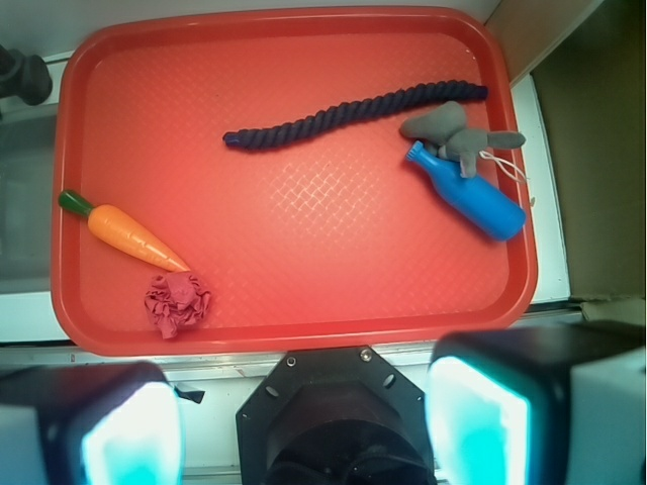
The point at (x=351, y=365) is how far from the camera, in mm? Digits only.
273
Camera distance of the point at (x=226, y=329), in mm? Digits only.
285
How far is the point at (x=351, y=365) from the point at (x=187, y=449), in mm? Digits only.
161
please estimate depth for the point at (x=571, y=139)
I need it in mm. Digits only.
286
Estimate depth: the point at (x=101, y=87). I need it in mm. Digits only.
301
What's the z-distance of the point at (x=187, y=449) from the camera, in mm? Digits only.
280
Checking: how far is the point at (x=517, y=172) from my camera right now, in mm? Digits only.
281
